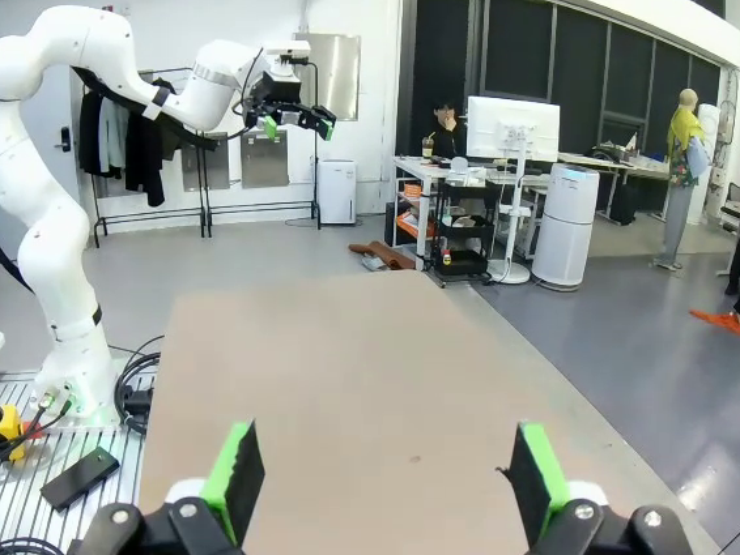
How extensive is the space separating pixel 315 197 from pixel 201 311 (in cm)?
335.7

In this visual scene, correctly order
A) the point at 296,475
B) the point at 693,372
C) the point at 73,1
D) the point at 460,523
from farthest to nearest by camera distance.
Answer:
the point at 73,1 > the point at 693,372 > the point at 296,475 > the point at 460,523

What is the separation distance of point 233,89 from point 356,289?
0.49 m

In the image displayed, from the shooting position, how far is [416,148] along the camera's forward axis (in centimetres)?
449.6

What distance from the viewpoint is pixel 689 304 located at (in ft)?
9.99

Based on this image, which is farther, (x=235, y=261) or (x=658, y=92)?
(x=658, y=92)

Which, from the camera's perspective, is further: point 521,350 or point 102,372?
point 521,350

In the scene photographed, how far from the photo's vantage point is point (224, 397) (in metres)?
0.67

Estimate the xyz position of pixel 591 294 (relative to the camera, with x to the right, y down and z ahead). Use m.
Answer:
(1.609, 0.109, 3.129)

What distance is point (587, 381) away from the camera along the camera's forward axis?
217.1 centimetres

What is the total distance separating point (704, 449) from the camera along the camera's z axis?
5.438 ft

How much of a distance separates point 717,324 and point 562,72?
3.20 meters

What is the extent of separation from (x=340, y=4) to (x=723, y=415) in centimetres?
423.0

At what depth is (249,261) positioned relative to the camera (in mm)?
3399

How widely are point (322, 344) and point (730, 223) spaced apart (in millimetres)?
6622

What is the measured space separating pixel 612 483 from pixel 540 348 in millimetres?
2034

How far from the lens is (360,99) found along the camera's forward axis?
162.90 inches

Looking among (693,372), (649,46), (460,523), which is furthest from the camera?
(649,46)

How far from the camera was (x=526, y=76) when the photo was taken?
4498 mm

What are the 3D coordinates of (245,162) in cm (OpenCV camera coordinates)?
(-111.4, -104.0, 400.6)

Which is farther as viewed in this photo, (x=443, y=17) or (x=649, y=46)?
(x=649, y=46)

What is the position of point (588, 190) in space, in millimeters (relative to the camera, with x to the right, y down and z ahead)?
(1493, -610, 2916)

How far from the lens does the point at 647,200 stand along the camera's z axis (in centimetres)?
519.6
